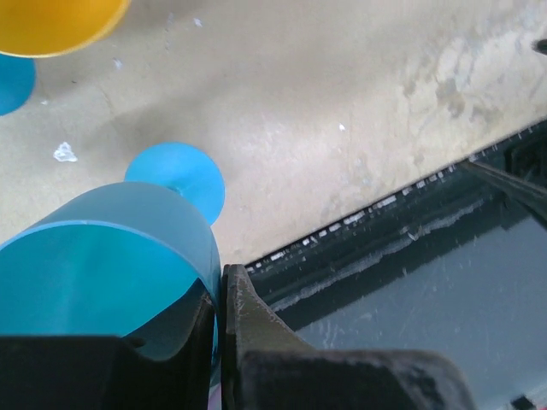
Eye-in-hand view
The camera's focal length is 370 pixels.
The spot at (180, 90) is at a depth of 304 millimetres.
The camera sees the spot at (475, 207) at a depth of 464 millimetres.
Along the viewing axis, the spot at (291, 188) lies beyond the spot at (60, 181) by 78 millimetres.
